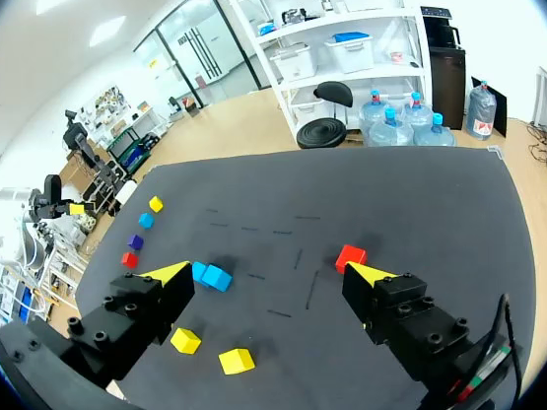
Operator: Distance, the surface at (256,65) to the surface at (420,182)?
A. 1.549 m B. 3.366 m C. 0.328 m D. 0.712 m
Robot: B. 3.366 m
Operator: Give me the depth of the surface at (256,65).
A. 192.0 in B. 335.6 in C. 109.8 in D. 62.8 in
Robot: C. 109.8 in
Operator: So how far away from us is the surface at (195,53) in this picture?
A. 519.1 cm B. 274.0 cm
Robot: B. 274.0 cm
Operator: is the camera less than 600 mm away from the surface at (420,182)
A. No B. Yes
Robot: B. Yes
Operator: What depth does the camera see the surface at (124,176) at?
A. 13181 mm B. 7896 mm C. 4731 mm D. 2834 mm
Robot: D. 2834 mm
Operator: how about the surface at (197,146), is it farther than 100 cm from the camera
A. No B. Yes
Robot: B. Yes
